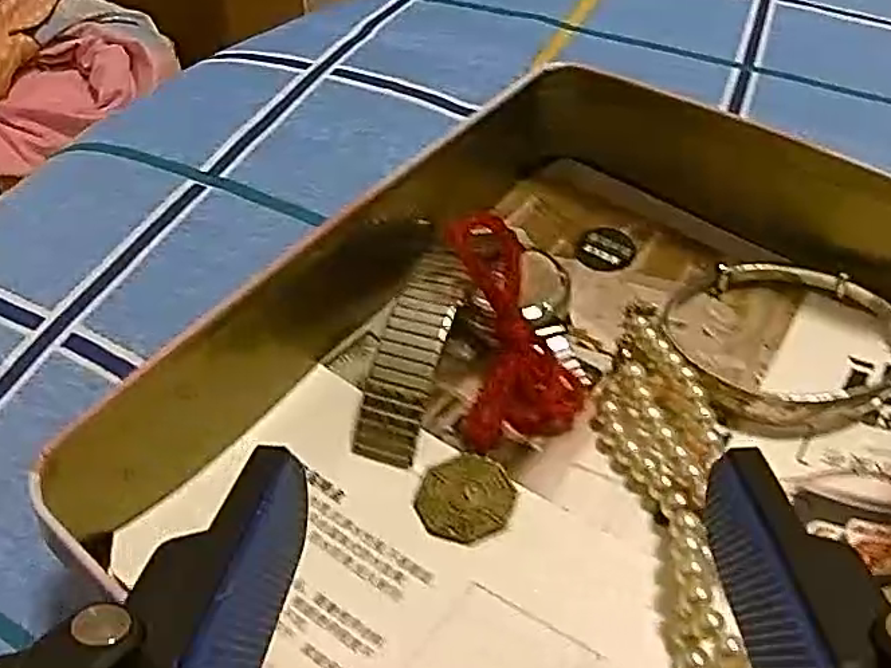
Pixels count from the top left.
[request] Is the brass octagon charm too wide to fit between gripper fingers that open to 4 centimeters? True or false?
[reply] false
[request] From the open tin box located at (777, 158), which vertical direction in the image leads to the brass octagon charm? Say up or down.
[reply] down
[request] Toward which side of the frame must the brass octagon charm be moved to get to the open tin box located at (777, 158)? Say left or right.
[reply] right
